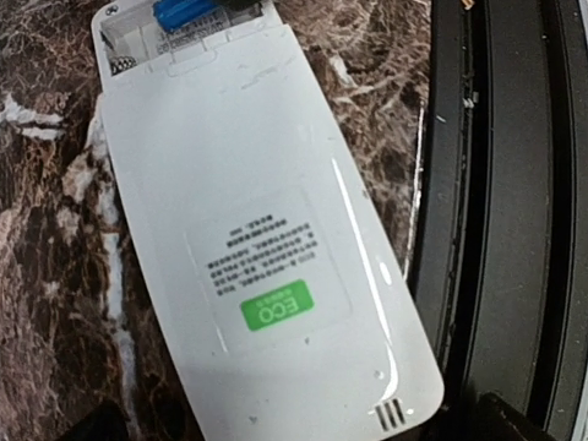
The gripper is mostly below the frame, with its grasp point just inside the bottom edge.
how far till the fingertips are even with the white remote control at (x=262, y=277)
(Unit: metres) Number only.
0.012
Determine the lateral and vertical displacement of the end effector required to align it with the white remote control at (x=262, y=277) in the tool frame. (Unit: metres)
0.008 left, 0.037 up
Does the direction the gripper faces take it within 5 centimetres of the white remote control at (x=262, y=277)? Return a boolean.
True
